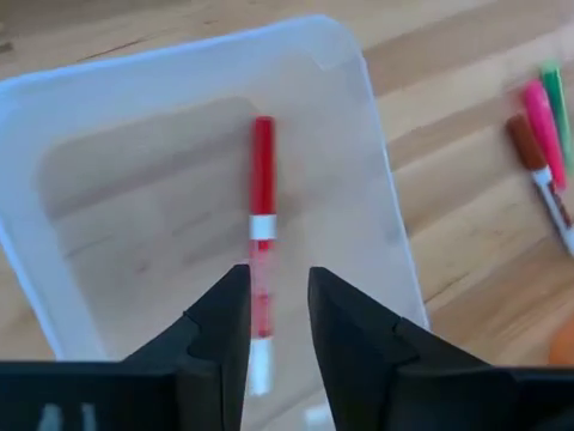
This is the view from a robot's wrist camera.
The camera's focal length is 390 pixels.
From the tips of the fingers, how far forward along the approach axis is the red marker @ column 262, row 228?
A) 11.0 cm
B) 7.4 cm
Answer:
B
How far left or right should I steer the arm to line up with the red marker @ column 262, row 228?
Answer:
0.5 cm to the left.
